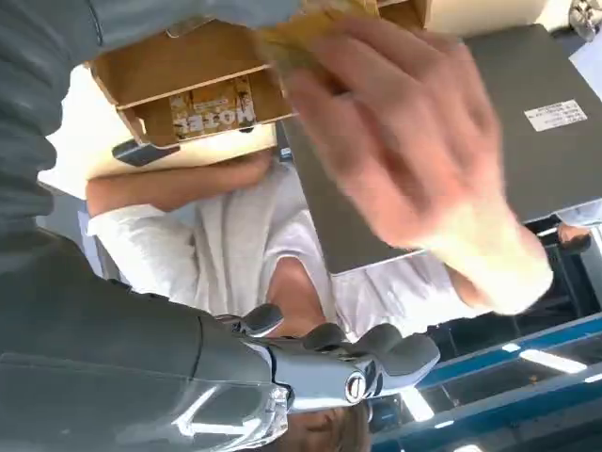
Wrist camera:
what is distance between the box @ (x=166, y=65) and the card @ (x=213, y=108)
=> Approximately 3.7 centimeters.
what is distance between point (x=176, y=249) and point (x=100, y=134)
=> Approximately 19.5 centimeters.
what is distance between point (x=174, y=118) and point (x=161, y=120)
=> Approximately 0.8 centimeters.
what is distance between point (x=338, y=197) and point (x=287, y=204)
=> Approximately 29.2 centimeters.
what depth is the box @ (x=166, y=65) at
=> Approximately 25.2 centimeters.
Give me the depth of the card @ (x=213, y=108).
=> Approximately 27.1 centimeters.
